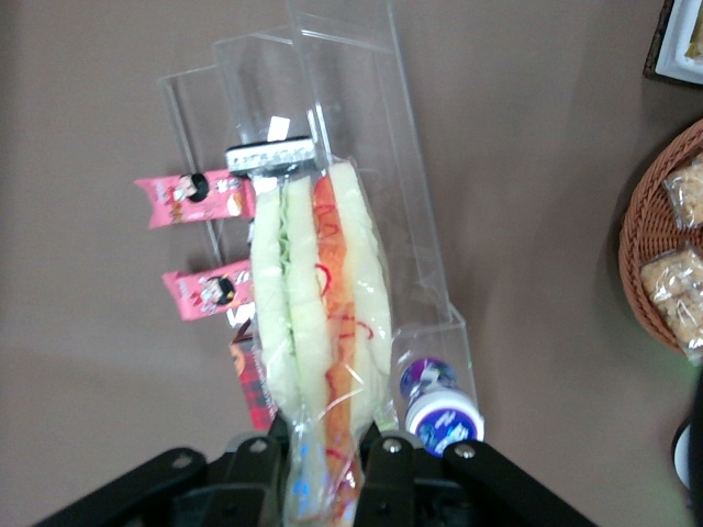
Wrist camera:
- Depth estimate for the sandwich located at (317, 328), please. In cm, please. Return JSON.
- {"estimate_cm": 15}
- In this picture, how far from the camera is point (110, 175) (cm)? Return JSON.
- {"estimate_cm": 50}
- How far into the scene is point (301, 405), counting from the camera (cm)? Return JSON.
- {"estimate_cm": 14}
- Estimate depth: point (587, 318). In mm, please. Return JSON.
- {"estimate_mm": 527}
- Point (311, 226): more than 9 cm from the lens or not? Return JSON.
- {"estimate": true}
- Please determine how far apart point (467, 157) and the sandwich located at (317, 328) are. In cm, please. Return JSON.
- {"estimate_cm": 40}
